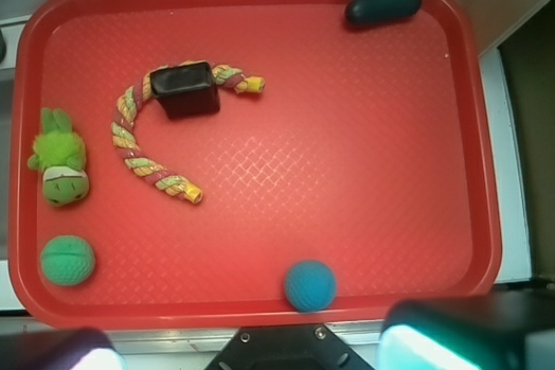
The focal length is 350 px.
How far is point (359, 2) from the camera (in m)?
0.296
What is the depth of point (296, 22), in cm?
31.1
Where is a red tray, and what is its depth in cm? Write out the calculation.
Pixel: (354, 169)
Edges: (11, 160), (489, 143)
Apparent size = sqrt((489 - 11)**2 + (160 - 143)**2) = 478 px
Physical size ~ 40.4 cm
Depth = focal length * physical size / apparent size = 350 * 40.4 / 478 = 29.6 cm
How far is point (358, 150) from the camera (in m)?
0.302
